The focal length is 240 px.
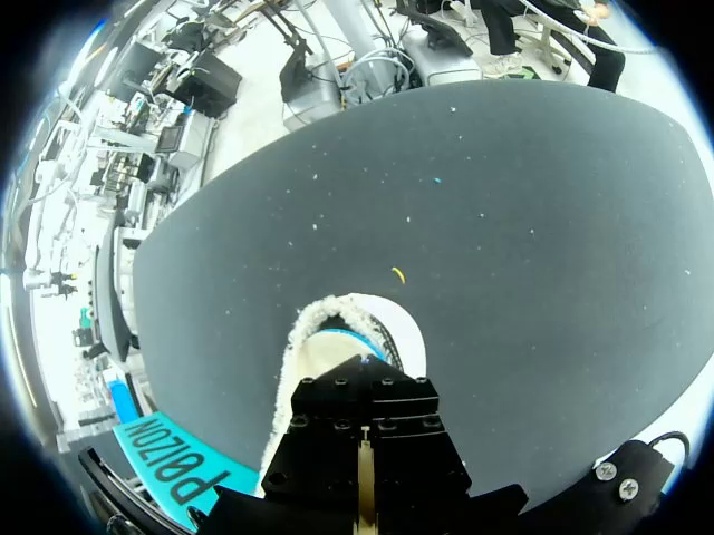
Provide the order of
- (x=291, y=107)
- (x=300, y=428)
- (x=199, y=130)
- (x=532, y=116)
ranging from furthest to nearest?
(x=199, y=130)
(x=291, y=107)
(x=532, y=116)
(x=300, y=428)

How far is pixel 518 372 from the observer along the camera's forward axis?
12.5 centimetres

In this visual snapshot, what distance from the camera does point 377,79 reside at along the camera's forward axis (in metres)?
0.705

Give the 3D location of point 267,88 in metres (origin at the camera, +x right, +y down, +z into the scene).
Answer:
(-0.716, -1.375, 1.233)

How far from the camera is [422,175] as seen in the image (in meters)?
0.151

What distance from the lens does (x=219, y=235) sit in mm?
221

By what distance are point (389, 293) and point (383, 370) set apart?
2.60 inches

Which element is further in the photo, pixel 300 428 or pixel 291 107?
pixel 291 107

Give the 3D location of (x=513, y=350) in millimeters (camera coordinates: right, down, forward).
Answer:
(100, 51, 128)

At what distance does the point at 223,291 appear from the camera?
8.44 inches

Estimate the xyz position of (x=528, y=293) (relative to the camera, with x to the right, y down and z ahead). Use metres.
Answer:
(0.107, 0.013, 0.126)

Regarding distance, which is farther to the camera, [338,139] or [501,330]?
[338,139]

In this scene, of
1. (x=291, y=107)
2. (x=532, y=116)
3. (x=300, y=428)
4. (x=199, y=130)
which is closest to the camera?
(x=300, y=428)

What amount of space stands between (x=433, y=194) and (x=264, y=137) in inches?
56.82

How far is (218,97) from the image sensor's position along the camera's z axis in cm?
120.3

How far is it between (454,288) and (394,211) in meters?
0.066

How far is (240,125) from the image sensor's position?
128.5cm

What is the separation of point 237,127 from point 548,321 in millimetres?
1926

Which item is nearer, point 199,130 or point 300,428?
point 300,428

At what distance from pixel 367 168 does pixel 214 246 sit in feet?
0.605

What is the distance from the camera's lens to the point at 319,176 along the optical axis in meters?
0.178

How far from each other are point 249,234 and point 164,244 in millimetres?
231

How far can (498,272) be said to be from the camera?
5.27 inches
